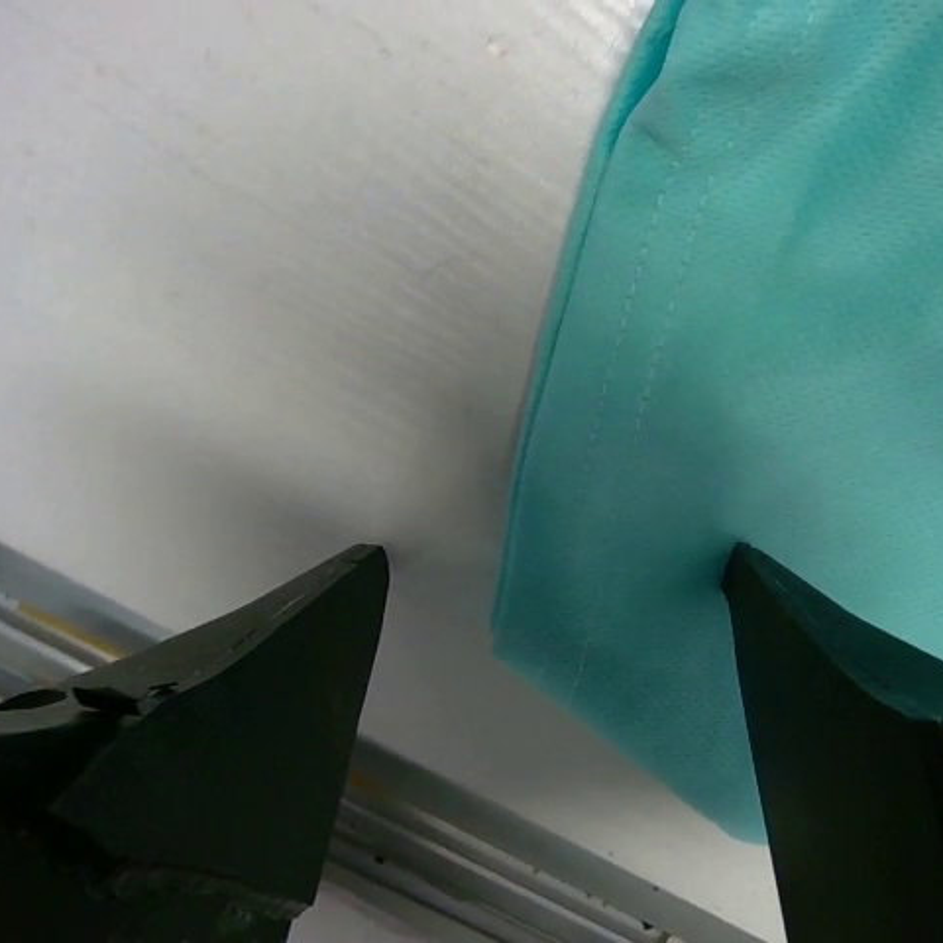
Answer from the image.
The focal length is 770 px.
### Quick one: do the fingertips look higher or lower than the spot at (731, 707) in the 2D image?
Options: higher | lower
higher

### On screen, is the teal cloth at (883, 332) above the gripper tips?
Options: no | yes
yes

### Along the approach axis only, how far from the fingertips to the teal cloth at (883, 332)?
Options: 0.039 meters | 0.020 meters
0.020 meters

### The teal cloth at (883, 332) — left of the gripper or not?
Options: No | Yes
No

